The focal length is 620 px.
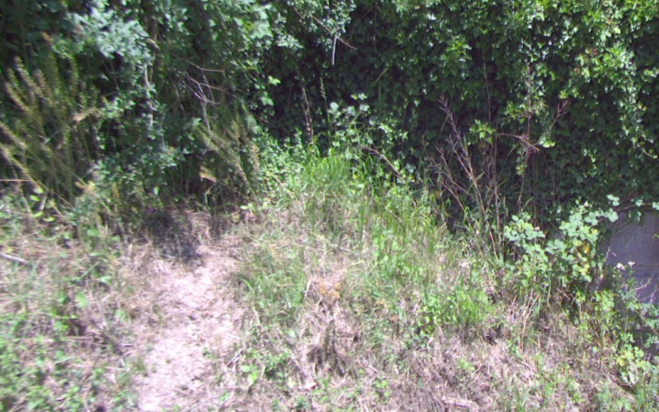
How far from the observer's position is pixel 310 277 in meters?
3.03

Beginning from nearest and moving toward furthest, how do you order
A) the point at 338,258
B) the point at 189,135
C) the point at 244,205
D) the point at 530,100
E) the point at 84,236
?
the point at 84,236
the point at 338,258
the point at 189,135
the point at 244,205
the point at 530,100

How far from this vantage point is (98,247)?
2733mm

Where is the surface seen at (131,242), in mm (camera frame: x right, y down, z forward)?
(-905, 167, 3013)

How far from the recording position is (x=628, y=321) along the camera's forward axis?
3.71m

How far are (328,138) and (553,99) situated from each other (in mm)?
1478

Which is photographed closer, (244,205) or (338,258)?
(338,258)

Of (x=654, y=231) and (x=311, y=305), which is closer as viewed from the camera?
(x=311, y=305)

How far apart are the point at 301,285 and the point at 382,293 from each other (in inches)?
15.6

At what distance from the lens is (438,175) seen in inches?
166

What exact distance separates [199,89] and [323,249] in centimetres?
125

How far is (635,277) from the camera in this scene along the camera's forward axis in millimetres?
3801

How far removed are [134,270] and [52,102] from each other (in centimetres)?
118

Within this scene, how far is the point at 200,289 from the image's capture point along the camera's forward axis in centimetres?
289

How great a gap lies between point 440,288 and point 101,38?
1.86 meters

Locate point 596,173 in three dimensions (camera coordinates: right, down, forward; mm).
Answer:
(1734, -212, 3884)

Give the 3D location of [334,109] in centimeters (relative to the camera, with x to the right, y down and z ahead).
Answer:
(4, -57, 391)

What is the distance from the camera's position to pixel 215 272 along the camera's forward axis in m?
3.03

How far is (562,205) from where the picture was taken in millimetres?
3971

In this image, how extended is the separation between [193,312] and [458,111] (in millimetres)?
2284

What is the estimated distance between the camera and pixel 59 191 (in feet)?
10.1

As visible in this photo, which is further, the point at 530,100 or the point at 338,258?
the point at 530,100

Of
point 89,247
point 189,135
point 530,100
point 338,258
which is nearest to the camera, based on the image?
point 89,247
